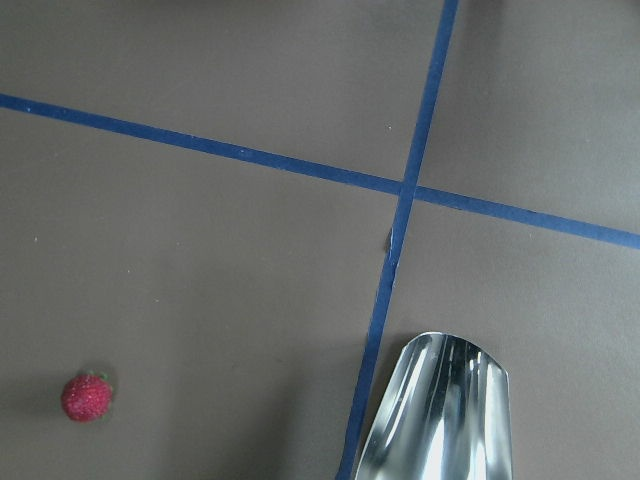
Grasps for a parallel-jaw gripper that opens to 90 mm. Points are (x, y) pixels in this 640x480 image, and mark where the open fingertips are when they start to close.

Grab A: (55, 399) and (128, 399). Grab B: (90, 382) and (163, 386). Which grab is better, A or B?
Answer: A

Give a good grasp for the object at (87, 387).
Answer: [[74, 361], [108, 428]]

